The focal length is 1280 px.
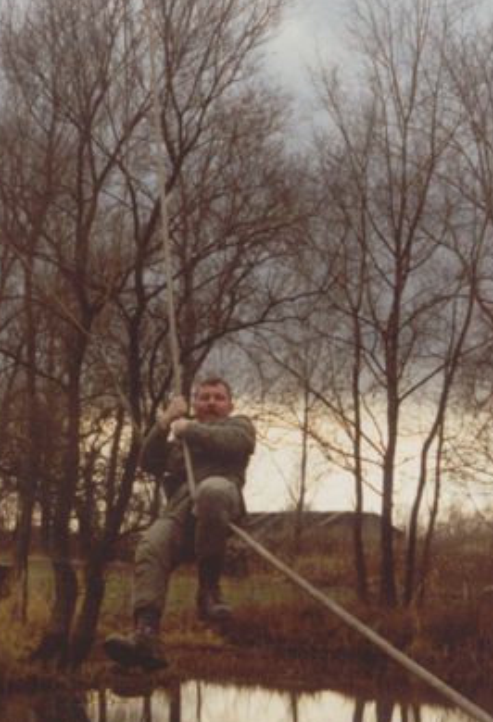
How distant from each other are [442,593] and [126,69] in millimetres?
13115

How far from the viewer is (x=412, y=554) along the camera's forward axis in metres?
25.6

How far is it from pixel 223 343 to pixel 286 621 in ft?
23.5

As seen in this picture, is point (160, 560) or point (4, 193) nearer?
point (160, 560)

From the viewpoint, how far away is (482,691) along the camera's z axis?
991 inches

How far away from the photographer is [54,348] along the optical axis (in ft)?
81.7

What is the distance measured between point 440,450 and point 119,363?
275 inches

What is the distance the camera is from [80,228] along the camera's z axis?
21499 mm

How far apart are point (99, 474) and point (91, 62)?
9910mm

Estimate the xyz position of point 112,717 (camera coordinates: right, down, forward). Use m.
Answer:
(-2.65, 7.04, 24.93)

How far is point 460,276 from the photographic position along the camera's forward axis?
2542 cm

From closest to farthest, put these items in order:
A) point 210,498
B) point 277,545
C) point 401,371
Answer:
point 210,498, point 401,371, point 277,545

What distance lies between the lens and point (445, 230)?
26414mm

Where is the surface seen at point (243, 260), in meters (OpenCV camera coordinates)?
(-0.05, -1.69, 21.57)

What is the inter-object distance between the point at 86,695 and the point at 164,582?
58.1ft

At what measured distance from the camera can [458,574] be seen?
2836 centimetres

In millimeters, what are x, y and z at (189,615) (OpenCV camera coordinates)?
(-1193, 5390, 26850)

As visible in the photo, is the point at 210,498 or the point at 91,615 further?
the point at 91,615

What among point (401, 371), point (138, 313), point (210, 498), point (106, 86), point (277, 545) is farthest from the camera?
point (277, 545)

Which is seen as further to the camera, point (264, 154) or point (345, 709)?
point (345, 709)

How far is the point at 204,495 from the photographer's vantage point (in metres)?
5.61

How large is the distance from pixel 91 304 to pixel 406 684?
592 inches

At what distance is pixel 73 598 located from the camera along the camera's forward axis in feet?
71.7
